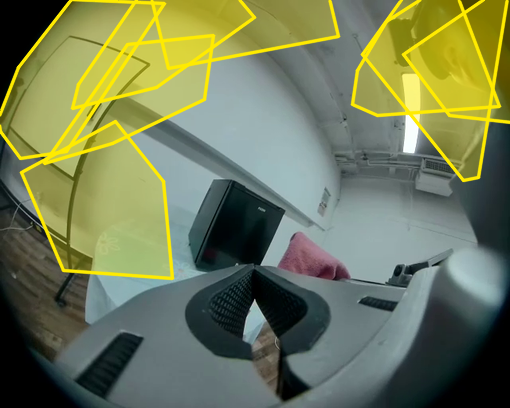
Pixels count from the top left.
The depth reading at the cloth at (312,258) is 12.7cm.
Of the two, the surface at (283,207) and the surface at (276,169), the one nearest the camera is the surface at (276,169).
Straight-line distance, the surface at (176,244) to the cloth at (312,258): 75.2cm.
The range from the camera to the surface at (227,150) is 96.5cm.
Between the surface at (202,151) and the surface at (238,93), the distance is 65.6cm.
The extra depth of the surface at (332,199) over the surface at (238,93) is 163.2cm.
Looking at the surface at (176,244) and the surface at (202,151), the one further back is the surface at (202,151).
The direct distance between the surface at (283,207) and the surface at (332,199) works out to 156.8cm.
